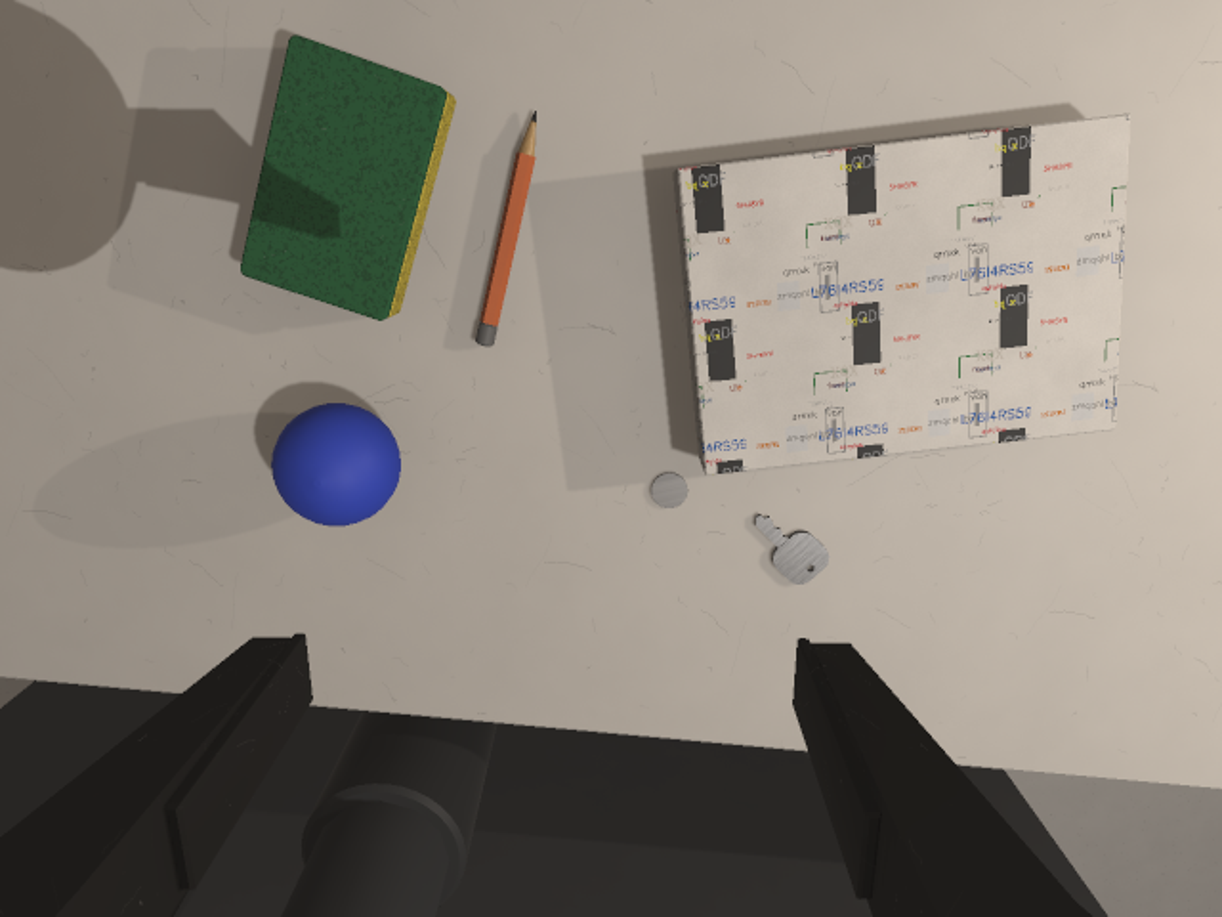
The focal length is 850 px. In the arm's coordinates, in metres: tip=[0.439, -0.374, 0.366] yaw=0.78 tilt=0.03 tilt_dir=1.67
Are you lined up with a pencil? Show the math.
Pencil: pixel (506, 237)
Where the gripper would land: (593, 350)
Error right in the picture: about -0.039 m
Error up in the picture: about 0.051 m
Picture right, in the arm's axes = (cos(yaw), sin(yaw)) = (cos(0.78), sin(0.78)) = (0.711, 0.703)
Picture up, in the arm's axes = (-sin(yaw), cos(yaw)) = (-0.703, 0.711)
Move = error right * picture right + error up * picture up = -0.039 * (0.711, 0.703) + 0.051 * (-0.703, 0.711) = (-0.064, 0.009) m
Target = tip + move = (0.439, -0.374) + (-0.064, 0.009) = (0.375, -0.365) m
Length of the move = sqrt((-0.064)^2 + 0.009^2) = 0.065 m
Lined up (within 0.02 m)? 0.065 >= 0.02, so no
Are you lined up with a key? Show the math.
Key: pixel (795, 553)
Where the gripper would land: (593, 350)
Error right in the picture: about 0.102 m
Error up in the picture: about -0.103 m
Picture right, in the arm's axes = (cos(yaw), sin(yaw)) = (cos(0.78), sin(0.78)) = (0.711, 0.703)
Picture up, in the arm's axes = (-sin(yaw), cos(yaw)) = (-0.703, 0.711)
Move = error right * picture right + error up * picture up = 0.102 * (0.711, 0.703) + (-0.103) * (-0.703, 0.711) = (0.145, -0.002) m
Target = tip + move = (0.439, -0.374) + (0.145, -0.002) = (0.584, -0.376) m
Length of the move = sqrt(0.145^2 + (-0.002)^2) = 0.145 m
Lined up (within 0.02 m)? 0.145 >= 0.02, so no
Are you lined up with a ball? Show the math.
Ball: pixel (337, 465)
Where the gripper would land: (593, 350)
Error right in the picture: about -0.109 m
Error up in the picture: about -0.043 m
Picture right, in the arm's axes = (cos(yaw), sin(yaw)) = (cos(0.78), sin(0.78)) = (0.711, 0.703)
Picture up, in the arm's axes = (-sin(yaw), cos(yaw)) = (-0.703, 0.711)
Move = error right * picture right + error up * picture up = -0.109 * (0.711, 0.703) + (-0.043) * (-0.703, 0.711) = (-0.047, -0.107) m
Target = tip + move = (0.439, -0.374) + (-0.047, -0.107) = (0.392, -0.481) m
Length of the move = sqrt((-0.047)^2 + (-0.107)^2) = 0.117 m
Lined up (within 0.02 m)? 0.117 >= 0.02, so no
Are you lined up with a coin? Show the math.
Coin: pixel (669, 490)
Where the gripper would land: (593, 350)
Error right in the picture: about 0.038 m
Error up in the picture: about -0.070 m
Picture right, in the arm's axes = (cos(yaw), sin(yaw)) = (cos(0.78), sin(0.78)) = (0.711, 0.703)
Picture up, in the arm's axes = (-sin(yaw), cos(yaw)) = (-0.703, 0.711)
Move = error right * picture right + error up * picture up = 0.038 * (0.711, 0.703) + (-0.070) * (-0.703, 0.711) = (0.076, -0.023) m
Target = tip + move = (0.439, -0.374) + (0.076, -0.023) = (0.515, -0.397) m
Length of the move = sqrt(0.076^2 + (-0.023)^2) = 0.079 m
Lined up (within 0.02 m)? 0.079 >= 0.02, so no
